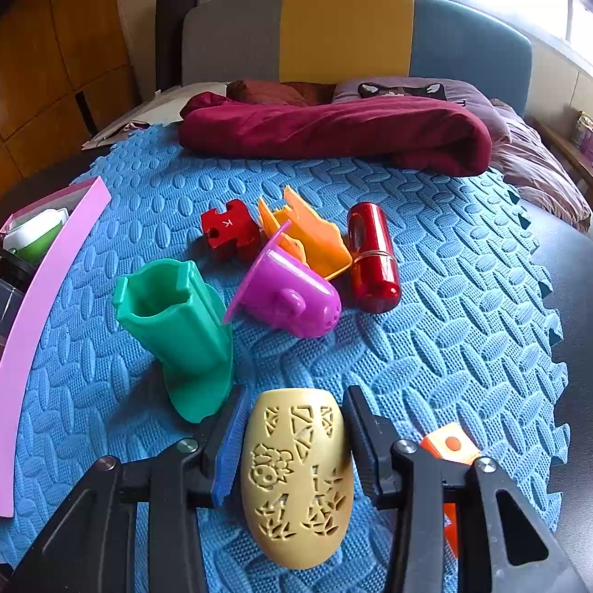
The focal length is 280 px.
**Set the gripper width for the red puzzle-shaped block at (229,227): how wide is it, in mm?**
32 millimeters

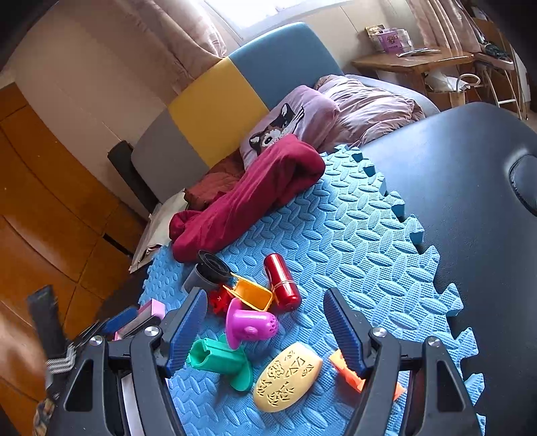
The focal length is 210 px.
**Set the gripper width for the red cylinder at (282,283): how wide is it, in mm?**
26 millimeters

